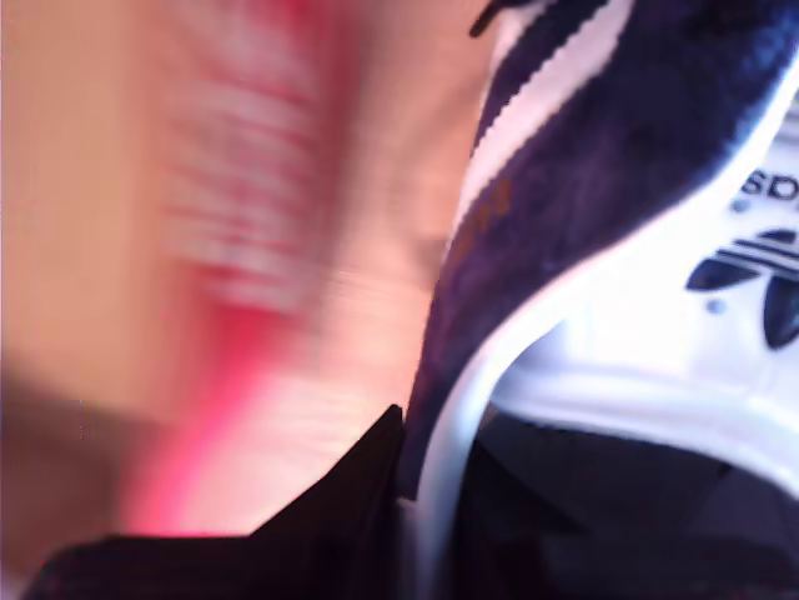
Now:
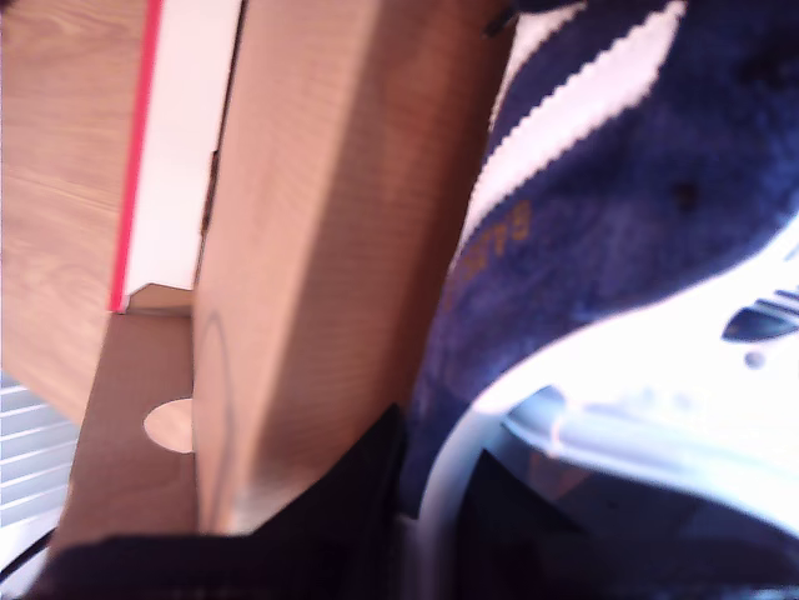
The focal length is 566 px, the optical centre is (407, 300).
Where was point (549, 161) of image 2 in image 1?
moved
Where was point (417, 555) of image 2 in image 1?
moved
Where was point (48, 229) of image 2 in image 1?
out of view
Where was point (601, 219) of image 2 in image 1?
moved
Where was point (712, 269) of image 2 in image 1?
moved
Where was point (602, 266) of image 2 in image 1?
moved
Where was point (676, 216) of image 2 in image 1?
on the gripper
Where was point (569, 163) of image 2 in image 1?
moved
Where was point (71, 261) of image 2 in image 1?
out of view
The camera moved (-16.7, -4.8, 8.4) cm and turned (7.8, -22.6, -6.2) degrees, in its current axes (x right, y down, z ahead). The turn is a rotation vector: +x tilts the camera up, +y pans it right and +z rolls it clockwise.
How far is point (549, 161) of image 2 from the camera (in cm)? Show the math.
Same point in image 1: it moved, so can't triangulate
Depth ≈ 8.2 cm
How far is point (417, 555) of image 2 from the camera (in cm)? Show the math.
Same point in image 1: it moved, so can't triangulate
Depth ≈ 9.0 cm
